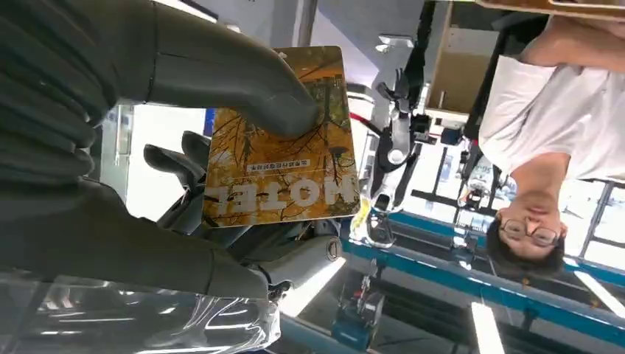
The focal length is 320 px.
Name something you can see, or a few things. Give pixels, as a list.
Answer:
- orange hotel card (284,147)

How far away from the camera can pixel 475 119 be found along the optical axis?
1053 mm

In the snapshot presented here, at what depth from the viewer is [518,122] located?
3.124 feet
